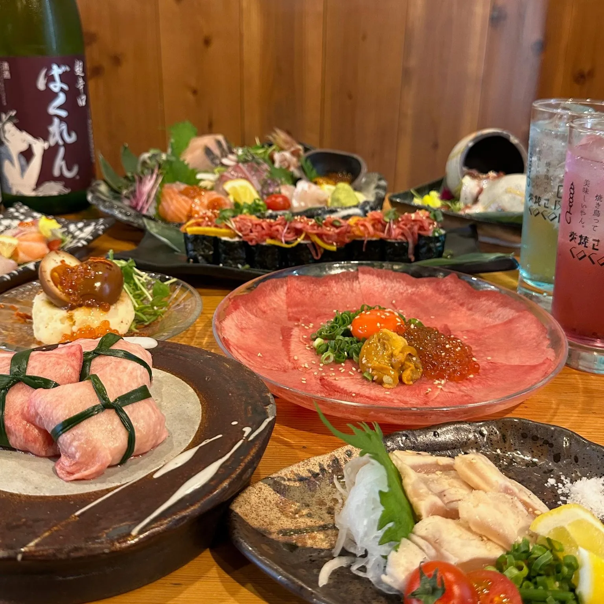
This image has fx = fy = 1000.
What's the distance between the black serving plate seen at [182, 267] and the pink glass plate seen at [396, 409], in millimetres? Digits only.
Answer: 324
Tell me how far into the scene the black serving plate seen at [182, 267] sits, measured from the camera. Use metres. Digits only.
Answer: 0.874
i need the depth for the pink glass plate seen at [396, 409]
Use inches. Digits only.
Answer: 24.1
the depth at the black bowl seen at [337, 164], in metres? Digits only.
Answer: 1.279
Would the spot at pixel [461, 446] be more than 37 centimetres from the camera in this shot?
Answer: Yes
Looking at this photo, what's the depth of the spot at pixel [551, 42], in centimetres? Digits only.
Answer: 147.8
